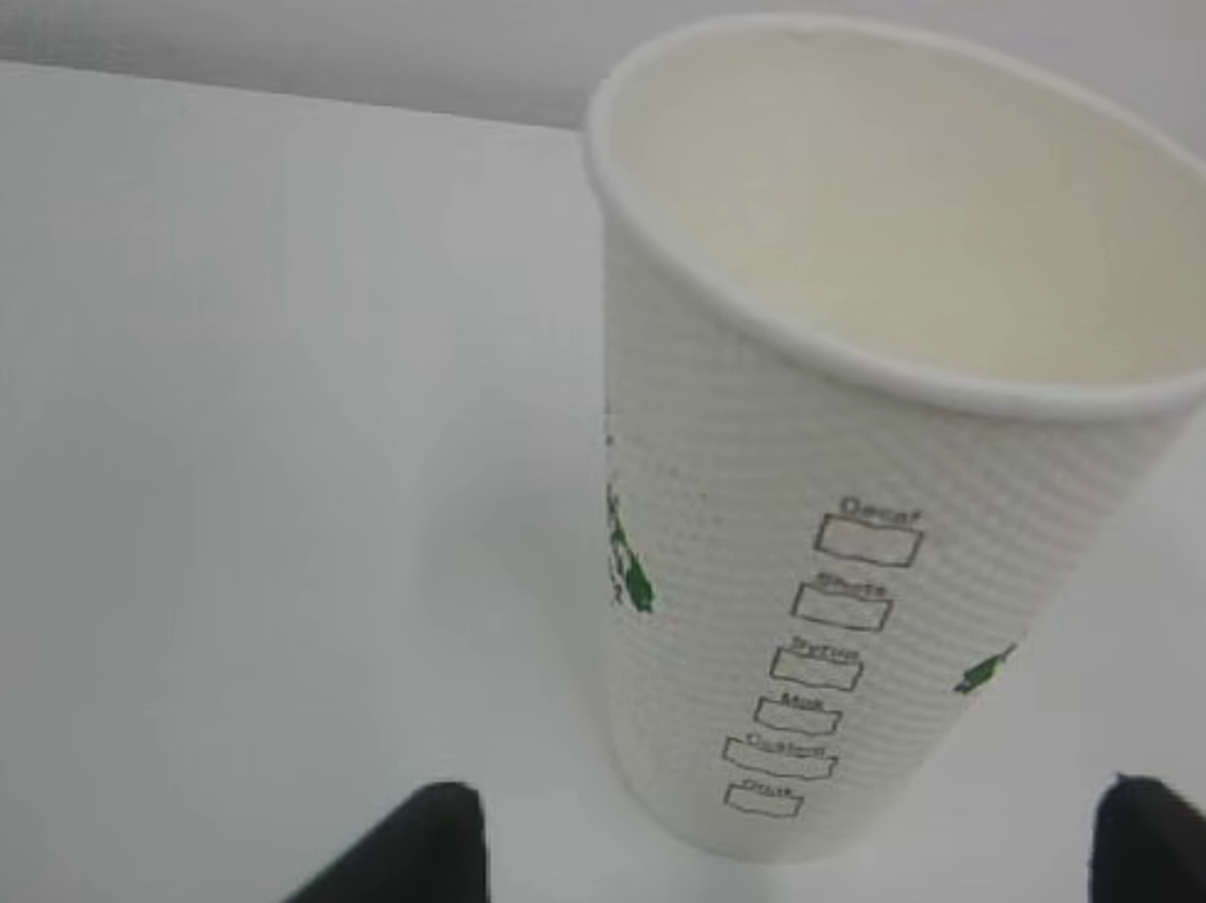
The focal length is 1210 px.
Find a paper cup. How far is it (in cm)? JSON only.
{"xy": [928, 294], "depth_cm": 20.1}
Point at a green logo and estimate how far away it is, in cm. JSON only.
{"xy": [627, 573], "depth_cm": 17.8}
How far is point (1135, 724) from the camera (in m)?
0.255
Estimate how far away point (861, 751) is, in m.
0.184
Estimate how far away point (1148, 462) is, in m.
0.145
